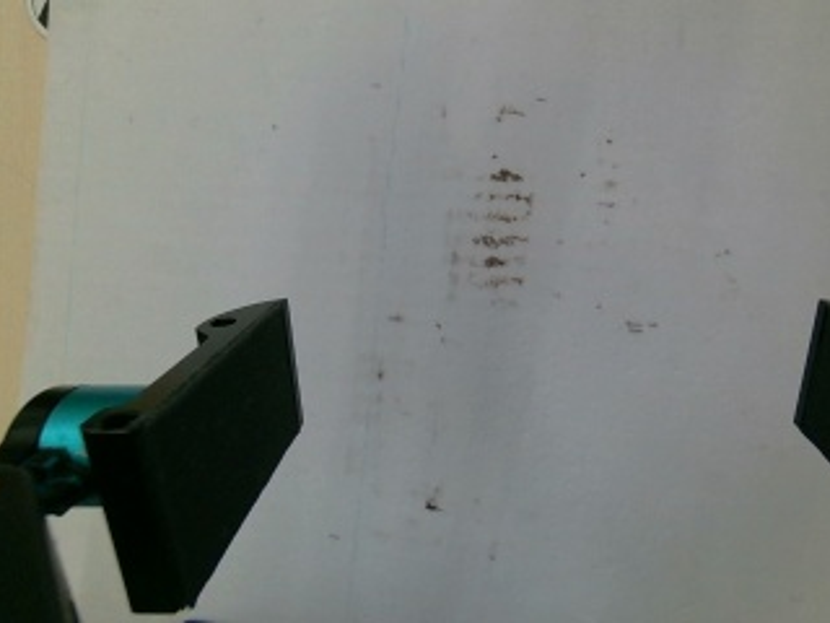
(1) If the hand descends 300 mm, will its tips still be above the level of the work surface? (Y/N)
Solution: N
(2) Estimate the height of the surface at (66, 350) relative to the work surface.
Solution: 0 mm
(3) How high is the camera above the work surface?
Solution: 297 mm
